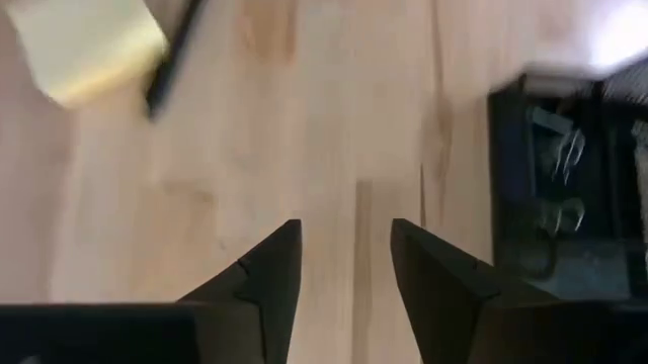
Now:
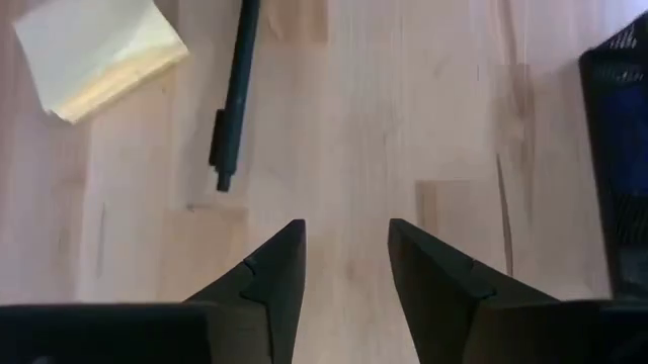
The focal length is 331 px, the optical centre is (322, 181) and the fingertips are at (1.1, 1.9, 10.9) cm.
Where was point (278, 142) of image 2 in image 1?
[246, 135]
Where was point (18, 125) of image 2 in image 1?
[16, 105]
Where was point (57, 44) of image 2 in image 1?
[58, 40]
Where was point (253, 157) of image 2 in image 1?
[223, 145]
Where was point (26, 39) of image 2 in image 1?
[27, 32]
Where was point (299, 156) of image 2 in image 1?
[262, 149]
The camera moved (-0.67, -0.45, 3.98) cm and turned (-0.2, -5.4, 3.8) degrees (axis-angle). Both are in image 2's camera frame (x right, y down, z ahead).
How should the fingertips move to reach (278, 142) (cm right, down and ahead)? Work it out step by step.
Same point in image 1: (246, 135)
Lens distortion: small
With the camera's turn undone = (246, 135) rotated by (0.2, 5.4, -3.8) degrees = (275, 139)
Parallax in x = 275 - 278 = -3 px, too small to triangulate
Depth ≈ 17.6 cm
Right of the camera = (x - centre x) × depth / focal length = (278 - 322) × 17.6 / 331 = -2.3 cm
Down from the camera = (y - centre y) × depth / focal length = (142 - 181) × 17.6 / 331 = -2.1 cm
Offset = (right, down, depth) - fingertips = (-2.3, -2.1, 17.6) - (1.1, 1.9, 10.9) = (-3.4, -4.0, 6.7) cm
Would closing now pinch that exact spot? no
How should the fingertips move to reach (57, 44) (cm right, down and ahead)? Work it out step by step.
Same point in image 1: (58, 40)
Lens distortion: small
With the camera's turn undone = (58, 40) rotated by (0.2, 5.4, -3.8) degrees = (97, 64)
Parallax in x = 97 - 57 = 40 px
Pixels from centre = 97 - 322 = -225 px
Depth = (focal length × move right - pixels from centre × move ahead) / parallax = (331 × (-0.67) - (-225) × 3.98) / 40 = (-221.77 - (-895.5)) / 40 = 673.73 / 40 = 16.8 cm
Right of the camera ≈ -13.6 cm
Down from the camera ≈ -7.1 cm
Offset = (right, down, depth) - fingertips = (-13.6, -7.1, 16.8) - (1.1, 1.9, 10.9) = (-14.7, -9.0, 5.9) cm
Would closing now pinch that exact spot? no
